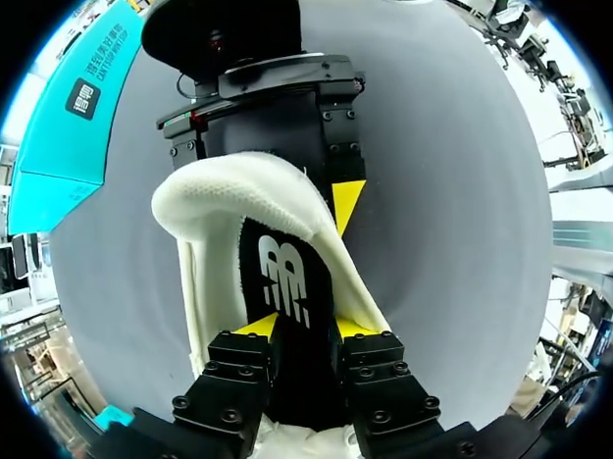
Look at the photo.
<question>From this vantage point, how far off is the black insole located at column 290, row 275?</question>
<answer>11.7cm</answer>
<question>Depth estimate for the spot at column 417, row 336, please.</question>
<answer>15.9cm</answer>
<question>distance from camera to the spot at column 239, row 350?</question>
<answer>7.1cm</answer>
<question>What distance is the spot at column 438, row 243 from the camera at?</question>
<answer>15.9cm</answer>
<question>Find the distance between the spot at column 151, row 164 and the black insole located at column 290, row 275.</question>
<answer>18.2cm</answer>
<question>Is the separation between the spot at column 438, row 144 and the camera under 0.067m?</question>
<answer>no</answer>
